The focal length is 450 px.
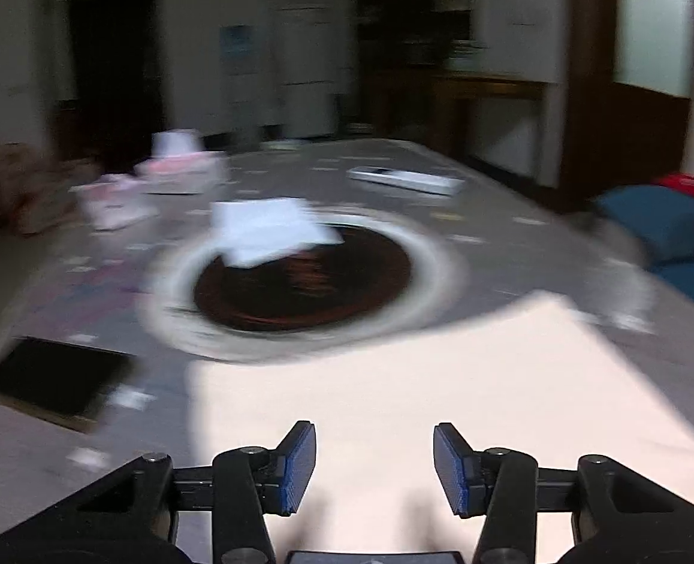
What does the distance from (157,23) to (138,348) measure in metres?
4.67

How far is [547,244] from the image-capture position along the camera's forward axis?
1.270ft

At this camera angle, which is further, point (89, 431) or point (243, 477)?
point (89, 431)

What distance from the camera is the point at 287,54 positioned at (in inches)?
159.90

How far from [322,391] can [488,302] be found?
14.4cm

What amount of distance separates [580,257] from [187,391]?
34.2 centimetres

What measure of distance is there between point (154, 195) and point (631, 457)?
56.0 centimetres

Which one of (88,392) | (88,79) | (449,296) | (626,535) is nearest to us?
(626,535)

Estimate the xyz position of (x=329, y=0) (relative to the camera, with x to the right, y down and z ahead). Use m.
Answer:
(-0.222, -2.953, 3.986)

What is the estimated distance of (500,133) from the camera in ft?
8.00

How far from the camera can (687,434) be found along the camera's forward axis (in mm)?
184

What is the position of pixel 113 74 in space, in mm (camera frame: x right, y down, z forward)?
(-2376, -2152, 3725)

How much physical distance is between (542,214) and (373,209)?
0.18 meters

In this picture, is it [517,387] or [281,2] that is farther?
[281,2]

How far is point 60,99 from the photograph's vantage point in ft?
11.63

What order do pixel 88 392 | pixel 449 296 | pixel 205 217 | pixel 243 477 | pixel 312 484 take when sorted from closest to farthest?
pixel 243 477
pixel 312 484
pixel 88 392
pixel 449 296
pixel 205 217

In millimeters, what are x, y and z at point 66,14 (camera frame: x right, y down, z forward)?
(-2821, -2739, 3183)

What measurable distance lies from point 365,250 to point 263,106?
4.33 metres

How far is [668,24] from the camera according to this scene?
130.1 cm

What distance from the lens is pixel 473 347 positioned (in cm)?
26.0

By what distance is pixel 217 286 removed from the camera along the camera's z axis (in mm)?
338

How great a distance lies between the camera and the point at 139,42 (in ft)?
12.08

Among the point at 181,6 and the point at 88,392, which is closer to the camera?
the point at 88,392
